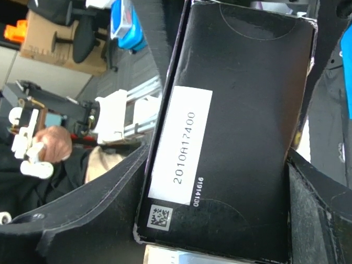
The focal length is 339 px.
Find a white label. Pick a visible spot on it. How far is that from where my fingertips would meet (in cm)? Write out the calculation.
Where the fingertips would meet: at (211, 148), depth ≈ 14.9 cm
White label: at (177, 145), depth ≈ 11.6 cm
Ahead = object depth - fingertip depth = 11.6 - 14.9 = -3.3 cm
Right of the fingertips ≈ -1.1 cm
Down from the fingertips ≈ -0.5 cm
Total distance = sqrt(ahead^2 + right^2 + down^2) = sqrt((-3.3)^2 + (-1.1)^2 + (-0.5)^2) = 3.5 cm
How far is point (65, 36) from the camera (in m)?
3.678
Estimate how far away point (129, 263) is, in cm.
10.2
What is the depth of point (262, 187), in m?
0.111
